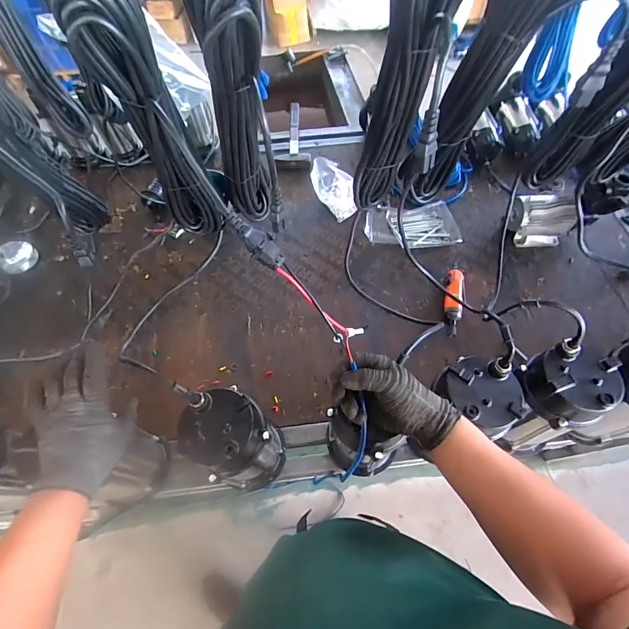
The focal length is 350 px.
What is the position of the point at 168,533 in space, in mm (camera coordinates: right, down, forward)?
(-611, 916, 1463)

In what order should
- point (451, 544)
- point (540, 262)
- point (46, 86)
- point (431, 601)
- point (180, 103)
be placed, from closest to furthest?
1. point (431, 601)
2. point (180, 103)
3. point (46, 86)
4. point (540, 262)
5. point (451, 544)

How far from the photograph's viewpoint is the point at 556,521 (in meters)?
0.360

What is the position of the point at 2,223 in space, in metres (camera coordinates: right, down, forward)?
(-0.878, -0.255, 0.983)

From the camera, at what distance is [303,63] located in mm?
1690

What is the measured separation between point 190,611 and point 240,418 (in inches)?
55.88

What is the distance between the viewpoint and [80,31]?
0.310 m

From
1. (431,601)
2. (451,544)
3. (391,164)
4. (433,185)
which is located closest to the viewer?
(431,601)

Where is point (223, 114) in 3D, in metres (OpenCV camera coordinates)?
(-0.108, -0.237, 0.413)

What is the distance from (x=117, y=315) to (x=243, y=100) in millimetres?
691

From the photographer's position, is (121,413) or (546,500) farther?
(121,413)

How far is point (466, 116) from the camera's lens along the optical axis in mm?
446

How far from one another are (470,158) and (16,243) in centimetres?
135.3

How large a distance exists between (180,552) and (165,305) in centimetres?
116.7

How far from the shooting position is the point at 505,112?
3.716 feet

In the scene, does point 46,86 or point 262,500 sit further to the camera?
point 262,500

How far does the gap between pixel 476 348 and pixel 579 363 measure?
0.991ft

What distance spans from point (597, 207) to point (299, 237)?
2.422 ft

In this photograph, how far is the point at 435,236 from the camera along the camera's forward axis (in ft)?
3.169

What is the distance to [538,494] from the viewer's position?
375 mm

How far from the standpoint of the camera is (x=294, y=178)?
44.89 inches

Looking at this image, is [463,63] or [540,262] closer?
[463,63]

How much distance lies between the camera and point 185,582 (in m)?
1.427
